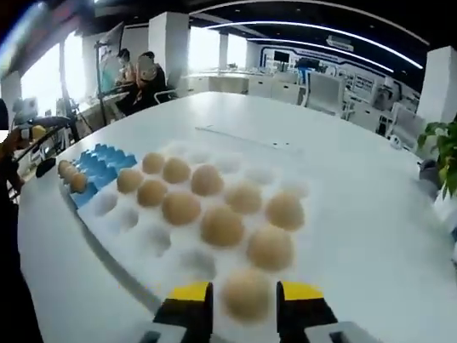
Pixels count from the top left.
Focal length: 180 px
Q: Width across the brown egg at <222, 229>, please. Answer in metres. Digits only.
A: 0.041
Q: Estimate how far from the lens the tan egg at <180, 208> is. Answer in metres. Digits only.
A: 0.182
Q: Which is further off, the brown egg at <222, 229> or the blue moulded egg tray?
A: blue moulded egg tray
